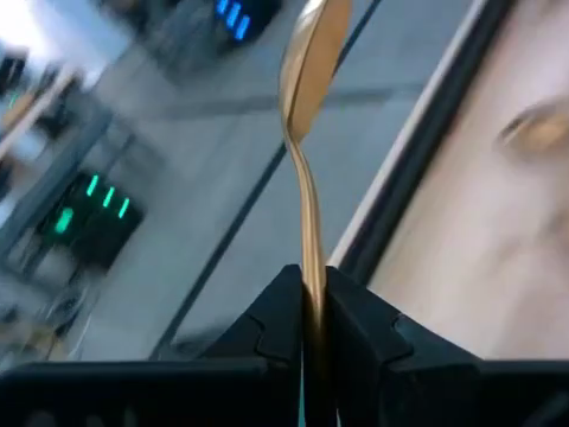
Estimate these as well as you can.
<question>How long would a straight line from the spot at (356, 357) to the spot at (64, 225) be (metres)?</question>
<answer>approximately 2.51 m</answer>
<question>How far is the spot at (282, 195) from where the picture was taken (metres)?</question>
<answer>approximately 1.80 m</answer>
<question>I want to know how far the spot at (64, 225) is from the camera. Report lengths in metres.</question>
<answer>approximately 2.22 m</answer>
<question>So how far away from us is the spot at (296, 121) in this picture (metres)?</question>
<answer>approximately 0.12 m</answer>
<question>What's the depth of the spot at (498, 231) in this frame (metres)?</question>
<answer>approximately 0.27 m</answer>
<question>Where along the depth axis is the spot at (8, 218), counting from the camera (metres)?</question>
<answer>approximately 2.21 m</answer>
